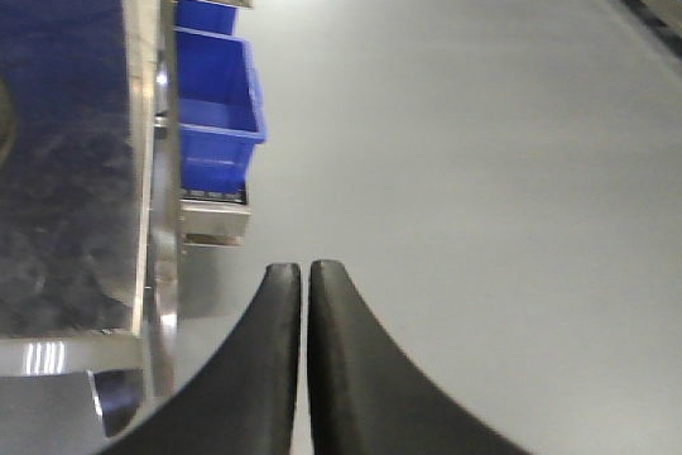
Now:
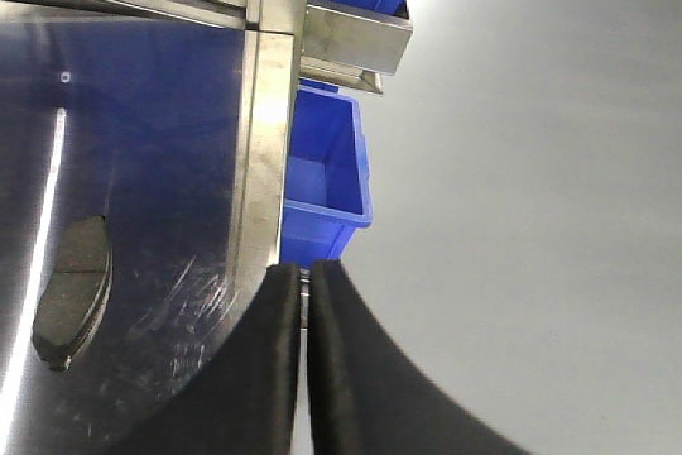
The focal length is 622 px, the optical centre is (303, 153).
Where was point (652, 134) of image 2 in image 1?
[520, 62]
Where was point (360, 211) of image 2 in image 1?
[256, 129]
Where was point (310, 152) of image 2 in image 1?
[210, 93]
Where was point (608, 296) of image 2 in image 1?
[486, 196]
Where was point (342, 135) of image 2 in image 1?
[237, 73]
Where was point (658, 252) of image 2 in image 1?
[528, 157]
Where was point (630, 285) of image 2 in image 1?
[505, 185]
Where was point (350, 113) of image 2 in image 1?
[241, 51]
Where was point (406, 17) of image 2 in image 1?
out of view
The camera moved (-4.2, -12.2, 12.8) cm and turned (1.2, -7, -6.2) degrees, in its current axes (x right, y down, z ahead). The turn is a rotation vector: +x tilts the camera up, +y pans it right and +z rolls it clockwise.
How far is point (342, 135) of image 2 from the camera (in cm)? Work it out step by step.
In image 1: (237, 73)
Lens distortion: small
Without the rotation = (237, 73) rotated by (-1.2, 7, 6.2) degrees = (321, 84)
Parallax in y = 84 − 135 = -51 px
Pixels from centre = 84 − 153 = -69 px
Depth = (focal length × move down − pixels from centre × move ahead) ÷ parallax = (622 × (-12.2) − (-69) × 12.8) ÷ (-51) = (-7588.4 − (-883.2)) ÷ (-51) = -6705.2 ÷ (-51) = 131.5 cm
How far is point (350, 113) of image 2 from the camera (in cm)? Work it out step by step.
In image 1: (241, 51)
Lens distortion: small
Without the rotation = (241, 51) rotated by (-1.2, 7, 6.2) degrees = (328, 63)
Parallax in y = 63 − 113 = -50 px
Pixels from centre = 63 − 153 = -90 px
Depth = (focal length × move down − pixels from centre × move ahead) ÷ parallax = (622 × (-12.2) − (-90) × 12.8) ÷ (-50) = (-7588.4 − (-1152)) ÷ (-50) = -6436.4 ÷ (-50) = 128.7 cm
